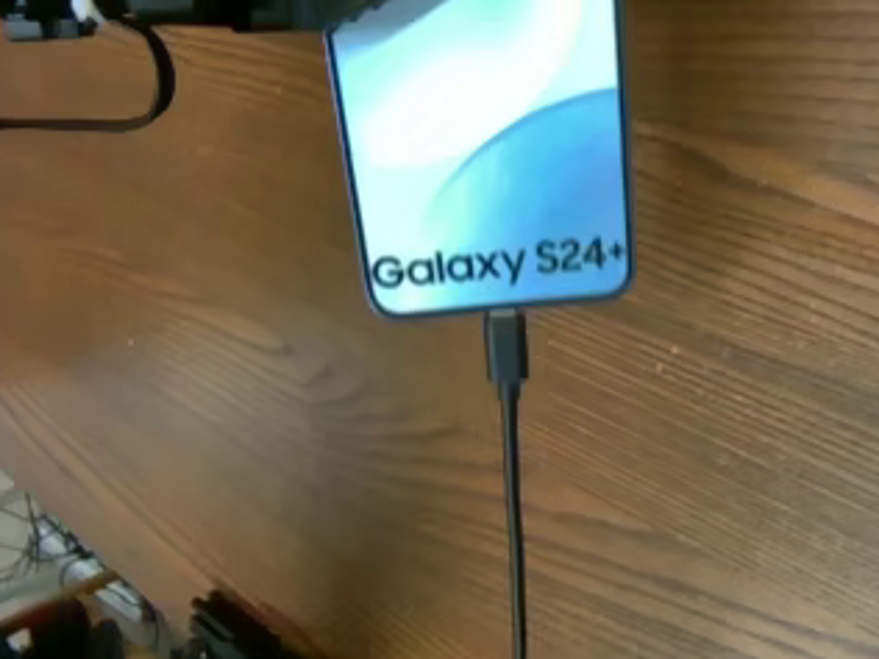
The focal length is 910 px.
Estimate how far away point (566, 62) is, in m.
0.23
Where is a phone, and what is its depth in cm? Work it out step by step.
Position in the image: (477, 68)
Edge pixels: (341, 122), (621, 95)
Apparent size = √((621 − 341)² + (122 − 95)²) = 281 px
Actual size ≈ 7.2 cm
Depth = focal length × actual size ÷ apparent size = 910 × 7.2 ÷ 281 = 23.3 cm
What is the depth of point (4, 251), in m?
0.74
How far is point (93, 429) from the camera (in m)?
0.70
